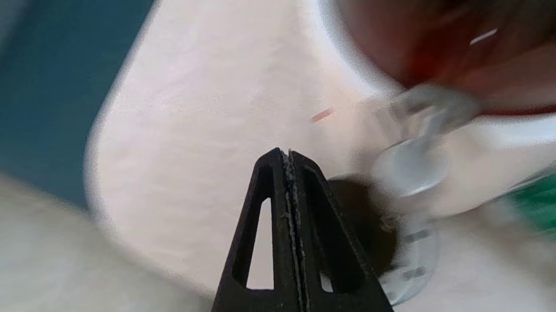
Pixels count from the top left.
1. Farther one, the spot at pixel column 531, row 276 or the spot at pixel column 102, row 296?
The spot at pixel column 102, row 296, by depth.
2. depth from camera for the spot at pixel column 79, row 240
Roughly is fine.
The spot at pixel column 79, row 240 sits about 128 cm away.
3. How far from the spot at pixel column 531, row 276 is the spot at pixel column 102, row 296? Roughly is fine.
It's about 117 cm.
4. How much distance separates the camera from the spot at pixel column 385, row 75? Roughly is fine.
Looks like 23 cm.
